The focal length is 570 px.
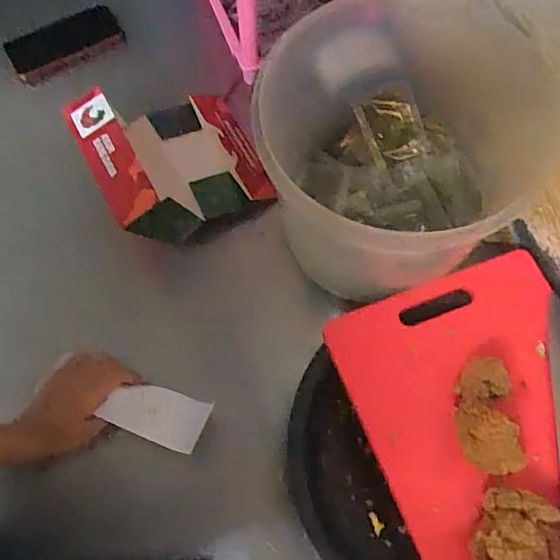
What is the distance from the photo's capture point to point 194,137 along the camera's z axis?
0.708 meters

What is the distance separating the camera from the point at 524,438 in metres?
0.543

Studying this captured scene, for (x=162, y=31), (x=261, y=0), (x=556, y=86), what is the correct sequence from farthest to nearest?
(x=162, y=31)
(x=261, y=0)
(x=556, y=86)

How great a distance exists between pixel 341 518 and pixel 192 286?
0.310m

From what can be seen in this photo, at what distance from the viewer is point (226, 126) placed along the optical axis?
0.719 meters

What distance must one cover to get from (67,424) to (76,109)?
0.341 m

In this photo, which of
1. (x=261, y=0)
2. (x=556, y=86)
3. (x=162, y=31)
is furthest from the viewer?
(x=162, y=31)

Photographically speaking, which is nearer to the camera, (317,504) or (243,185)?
(317,504)

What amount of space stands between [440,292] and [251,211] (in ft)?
0.803

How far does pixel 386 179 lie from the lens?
0.682 m

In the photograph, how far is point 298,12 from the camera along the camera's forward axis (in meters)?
0.673

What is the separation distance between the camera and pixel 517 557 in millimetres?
446

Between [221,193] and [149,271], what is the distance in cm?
12.8

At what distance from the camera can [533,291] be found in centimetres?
60.8

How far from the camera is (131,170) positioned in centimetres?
61.0

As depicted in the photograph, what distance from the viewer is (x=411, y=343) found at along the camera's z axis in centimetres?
57.9

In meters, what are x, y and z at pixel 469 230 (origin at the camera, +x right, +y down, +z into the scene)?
(0.147, -0.039, 0.440)

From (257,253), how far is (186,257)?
0.282ft

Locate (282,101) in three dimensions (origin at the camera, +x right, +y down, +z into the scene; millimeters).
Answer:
(3, -224, 709)

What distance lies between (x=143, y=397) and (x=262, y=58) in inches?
17.31

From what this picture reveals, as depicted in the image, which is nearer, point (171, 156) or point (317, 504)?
point (317, 504)

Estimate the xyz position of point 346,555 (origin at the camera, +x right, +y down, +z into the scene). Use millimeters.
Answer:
(62, 259, 533)

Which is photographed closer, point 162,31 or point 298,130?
point 298,130
